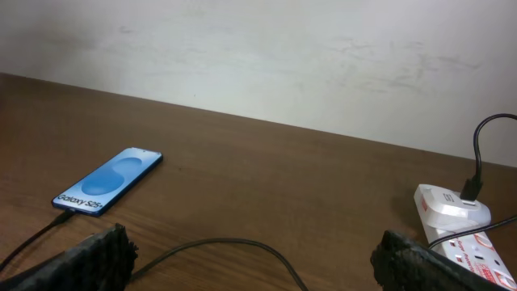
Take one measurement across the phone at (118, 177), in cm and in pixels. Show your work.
True size: about 15.7 cm
Opposite edges: (72, 209), (156, 152)
Size in pixels = sqrt((156 - 72)^2 + (209 - 152)^2) = 102 px
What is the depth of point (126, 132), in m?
0.545
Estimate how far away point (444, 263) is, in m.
0.066
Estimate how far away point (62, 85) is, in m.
0.783
